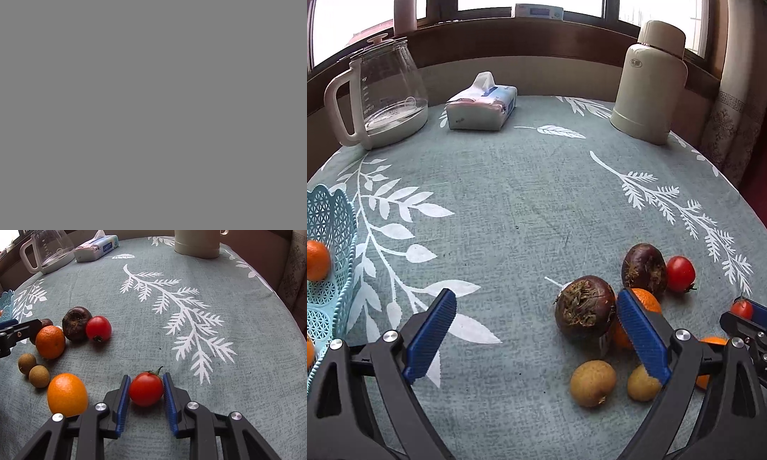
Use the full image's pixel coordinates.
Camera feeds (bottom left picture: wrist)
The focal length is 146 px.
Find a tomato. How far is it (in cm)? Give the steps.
Position in the image: (146, 391)
Edge pixels: (129, 387), (163, 386)
Size in pixels = sqrt((163 - 129)**2 + (387 - 386)**2) = 34 px
Physical size ~ 2.5 cm
Distance = focal length * physical size / size in pixels = 146 * 2.5 / 34 = 10.7 cm
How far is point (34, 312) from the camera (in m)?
0.231
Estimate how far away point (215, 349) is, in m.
0.135
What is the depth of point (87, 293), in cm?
23.5
